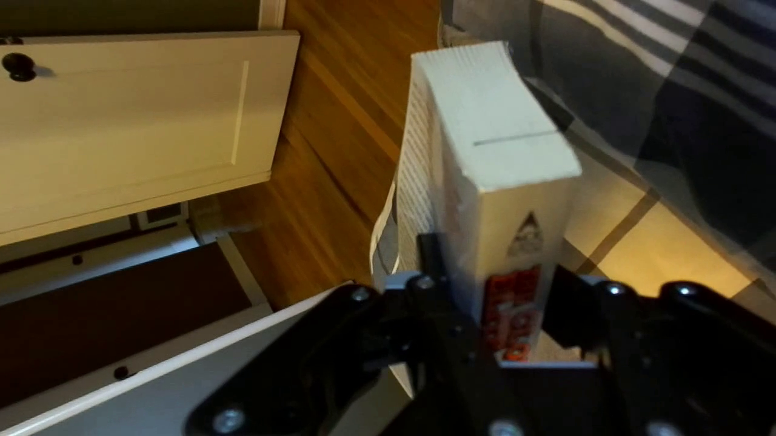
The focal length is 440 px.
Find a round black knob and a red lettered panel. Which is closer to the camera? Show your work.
Round black knob: pixel (20, 66), depth ≈ 126.4 cm
Red lettered panel: pixel (511, 309), depth ≈ 13.1 cm
Compare the depths: 13.1 < 126.4
Answer: red lettered panel
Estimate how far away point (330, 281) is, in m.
2.260
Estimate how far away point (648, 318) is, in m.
0.112
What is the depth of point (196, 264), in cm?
325.7
